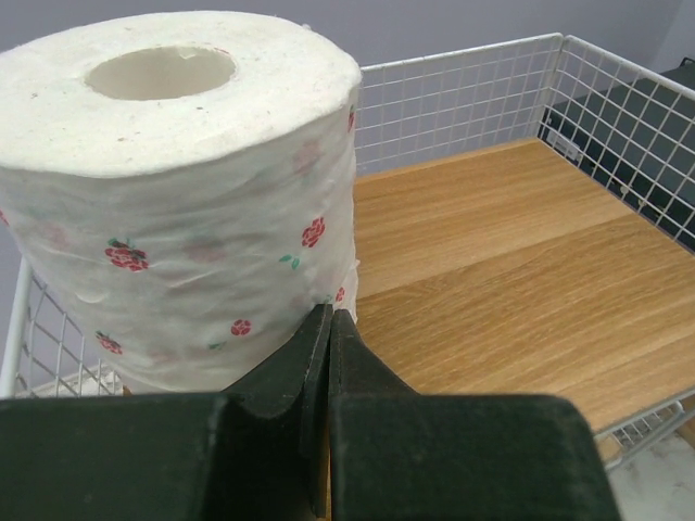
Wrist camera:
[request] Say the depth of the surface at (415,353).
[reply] It's 18.8 cm away.
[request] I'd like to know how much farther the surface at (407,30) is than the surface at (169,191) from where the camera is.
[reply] by 39.8 cm
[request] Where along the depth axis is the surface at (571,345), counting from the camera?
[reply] About 19.1 cm from the camera.
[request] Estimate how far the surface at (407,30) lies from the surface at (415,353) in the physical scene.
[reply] About 42.5 cm apart.
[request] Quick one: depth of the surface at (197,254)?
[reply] 9.6 cm.
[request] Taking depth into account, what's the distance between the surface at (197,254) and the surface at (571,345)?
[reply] Straight line: 16.9 cm.
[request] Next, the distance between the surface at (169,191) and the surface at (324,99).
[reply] Close to 4.0 cm.
